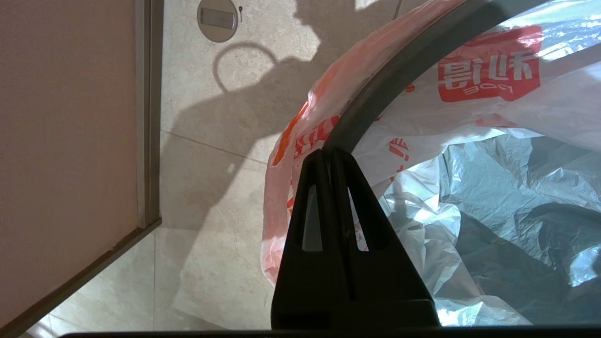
Q1. Distance between the surface at (41, 222) and the surface at (43, 192) please
I need it in millimetres. No need to be exact.
A1. 39 millimeters

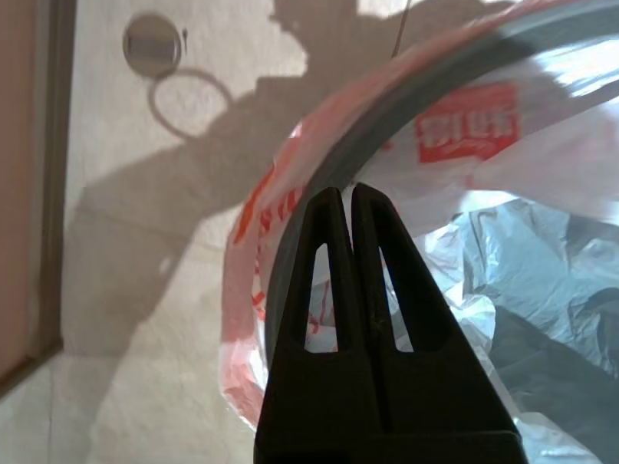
Q2. Distance between the surface at (257, 63) and the surface at (19, 131) please
I need it in millimetres. No need to be exact.
A2. 233 millimeters

